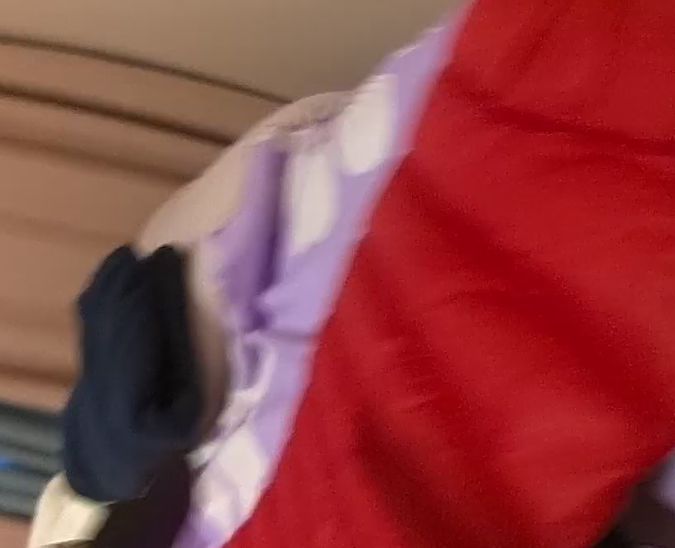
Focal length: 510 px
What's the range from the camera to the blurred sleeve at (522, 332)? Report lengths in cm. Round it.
Looks like 10 cm.
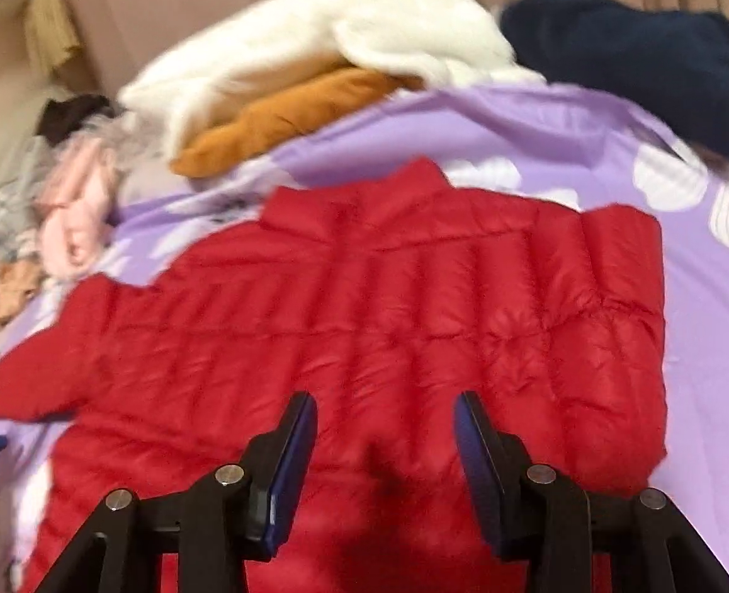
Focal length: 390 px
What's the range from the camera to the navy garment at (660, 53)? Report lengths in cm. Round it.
Looks like 23 cm.
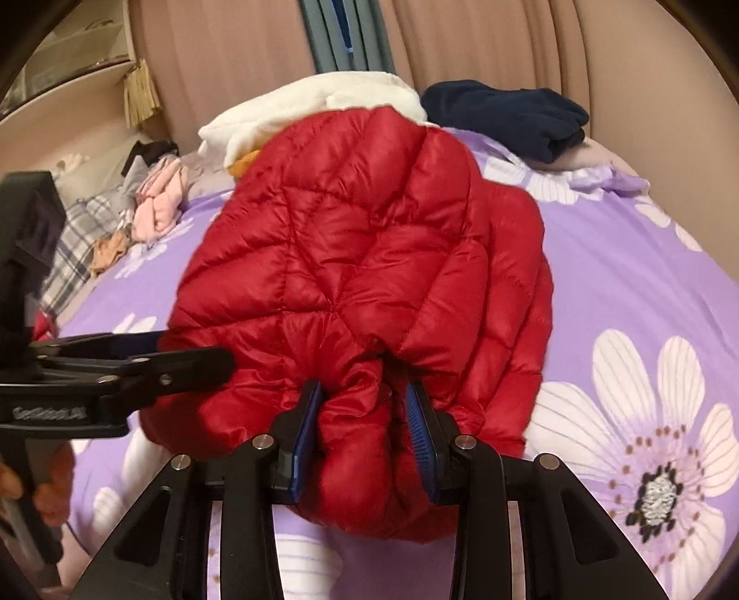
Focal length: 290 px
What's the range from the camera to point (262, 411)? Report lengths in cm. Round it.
Looks like 11 cm.
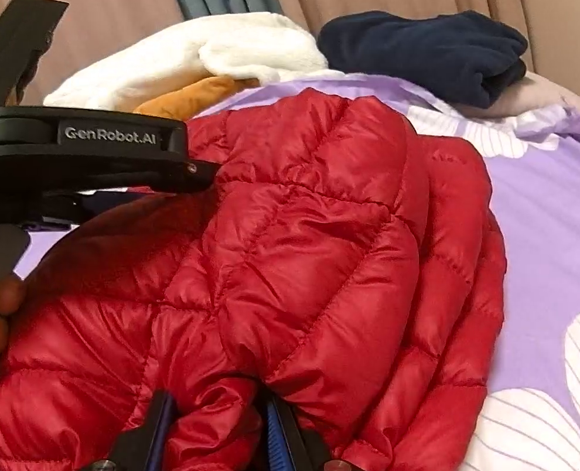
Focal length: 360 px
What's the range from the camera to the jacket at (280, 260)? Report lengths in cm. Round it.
Looks like 11 cm.
